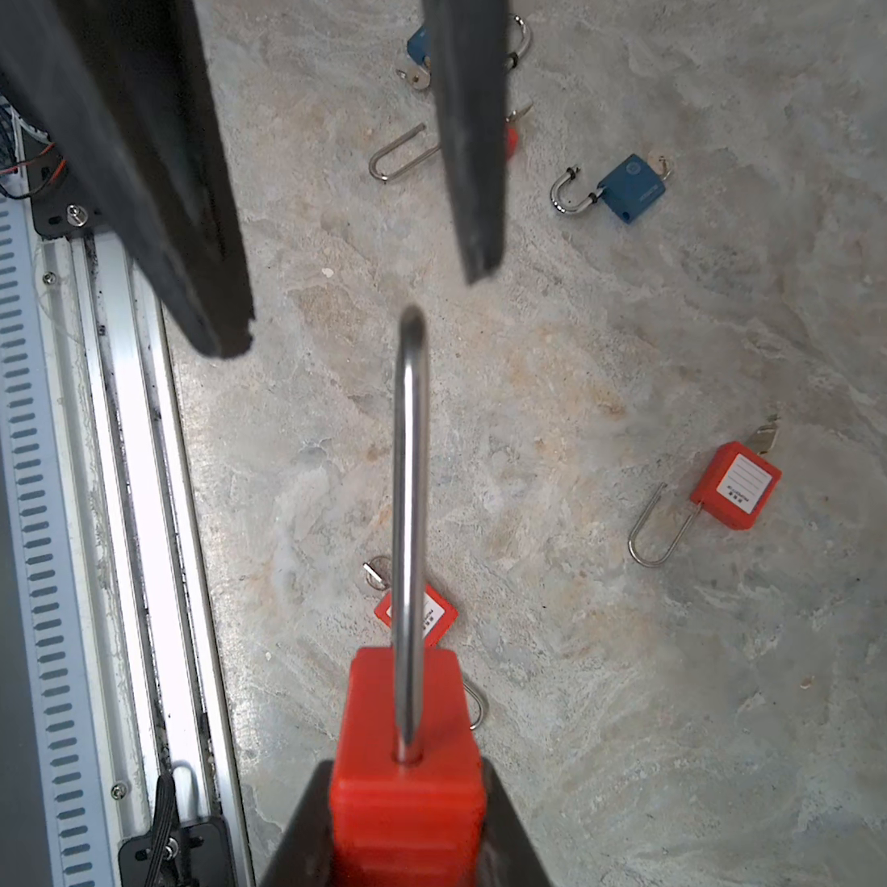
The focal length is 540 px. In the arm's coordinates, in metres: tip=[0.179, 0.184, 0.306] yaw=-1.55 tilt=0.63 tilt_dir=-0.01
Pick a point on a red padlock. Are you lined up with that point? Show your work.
Red padlock: pixel (402, 799)
Going straight down, the gripper lands at: (383, 795)
Offset right in the image ~ 0.002 m
Offset up in the image ~ 0.008 m
Image right, in the arm's axes = (cos(yaw), sin(yaw)) = (cos(-1.55), sin(-1.55)) = (0.021, -1.000)
Image up, in the arm's axes = (-sin(yaw), cos(yaw)) = (1.000, 0.021)
Move = offset right * image right + offset up * image up = 0.002 * (0.021, -1.000) + 0.008 * (1.000, 0.021) = (0.008, -0.002) m
New position = tip + move = (0.179, 0.184) + (0.008, -0.002) = (0.187, 0.182) m
Distance to move = sqrt(0.008**2 + (-0.002)**2) = 0.008 m
Lined up (within 0.02 m)? 0.008 < 0.02, so yes
